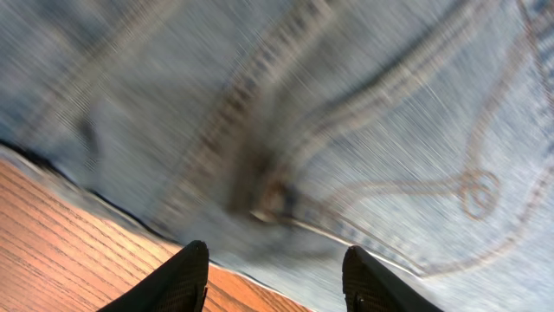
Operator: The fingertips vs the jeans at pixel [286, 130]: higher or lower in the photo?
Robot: lower
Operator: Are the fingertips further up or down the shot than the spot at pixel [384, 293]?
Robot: up
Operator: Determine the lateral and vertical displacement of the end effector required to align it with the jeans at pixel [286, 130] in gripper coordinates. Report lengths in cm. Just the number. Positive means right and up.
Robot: [0.5, 2.1]
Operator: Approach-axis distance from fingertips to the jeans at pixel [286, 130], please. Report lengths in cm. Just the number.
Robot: 6.4
